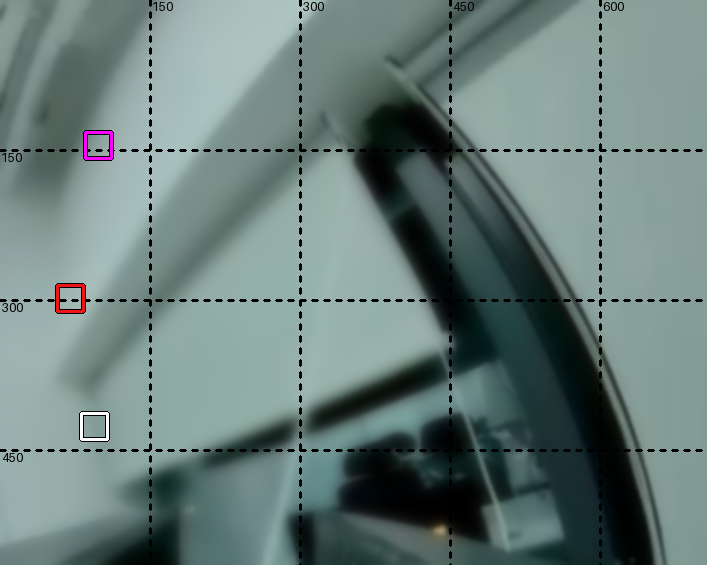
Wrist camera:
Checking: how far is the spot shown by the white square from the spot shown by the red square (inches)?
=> Roughly 20.7 inches.
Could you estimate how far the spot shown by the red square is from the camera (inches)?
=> Roughly 38.6 inches.
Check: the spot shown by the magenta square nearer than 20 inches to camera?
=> No.
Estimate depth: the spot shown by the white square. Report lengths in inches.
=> Roughly 40.5 inches.
